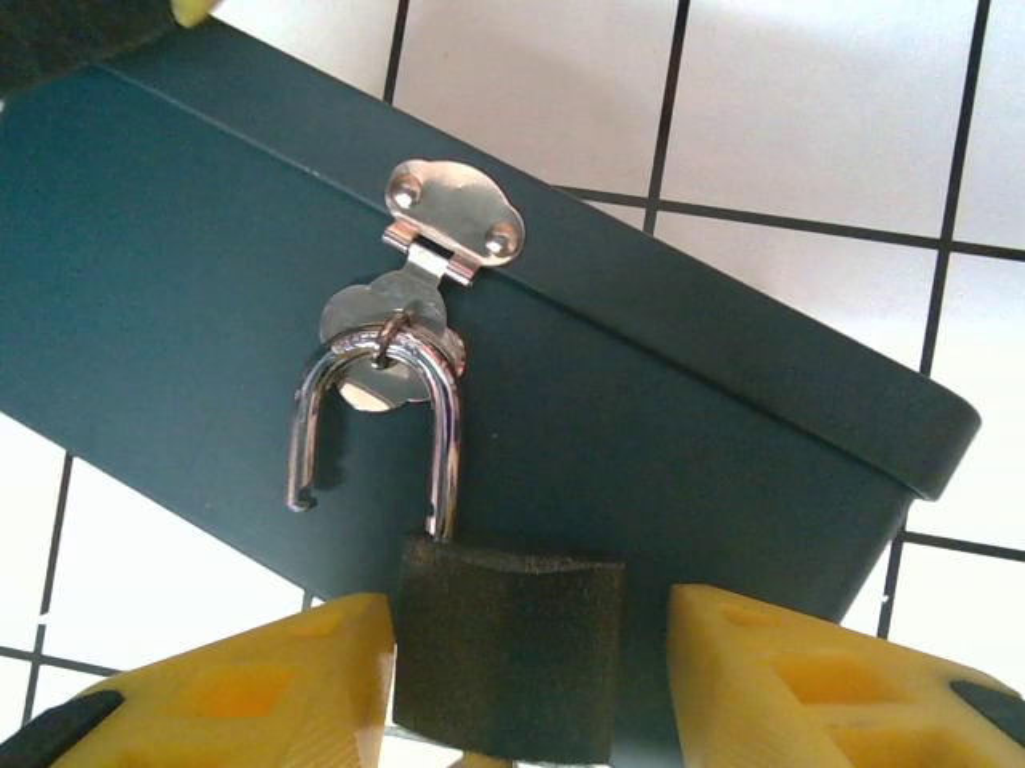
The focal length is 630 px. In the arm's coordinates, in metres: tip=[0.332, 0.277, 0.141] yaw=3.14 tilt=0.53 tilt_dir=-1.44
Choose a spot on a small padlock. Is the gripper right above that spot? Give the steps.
Small padlock: pixel (510, 648)
Going straight down, the gripper lands at: (526, 623)
Offset right in the picture ≈ -0.002 m
Offset up in the picture ≈ -0.001 m
Picture right, in the arm's axes = (cos(yaw), sin(yaw)) = (cos(3.14), sin(3.14)) = (-1.000, 0.002)
Picture up, in the arm's axes = (-sin(yaw), cos(yaw)) = (-0.002, -1.000)
Move = offset right × picture right + offset up × picture up = -0.002 × (-1.000, 0.002) + (-0.001) × (-0.002, -1.000) = (0.002, 0.001) m
New position = tip + move = (0.332, 0.277) + (0.002, 0.001) = (0.334, 0.278) m
Distance to move = √(0.002² + 0.001²) = 0.002 m
Lined up (within 0.02 m)? 0.002 < 0.02, so yes
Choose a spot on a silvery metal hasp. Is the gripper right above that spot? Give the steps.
Silvery metal hasp: pixel (454, 216)
Going straight down, the gripper lands at: (526, 623)
Offset right in the picture ≈ -0.010 m
Offset up in the picture ≈ 0.062 m
Picture right, in the arm's axes = (cos(yaw), sin(yaw)) = (cos(3.14), sin(3.14)) = (-1.000, 0.002)
Picture up, in the arm's axes = (-sin(yaw), cos(yaw)) = (-0.002, -1.000)
Move = offset right × picture right + offset up × picture up = -0.010 × (-1.000, 0.002) + 0.062 × (-0.002, -1.000) = (0.010, -0.062) m
New position = tip + move = (0.332, 0.277) + (0.010, -0.062) = (0.342, 0.215) m
Distance to move = √(0.010² + (-0.062)²) = 0.063 m
Lined up (within 0.02 m)? 0.063 ≥ 0.02, so no
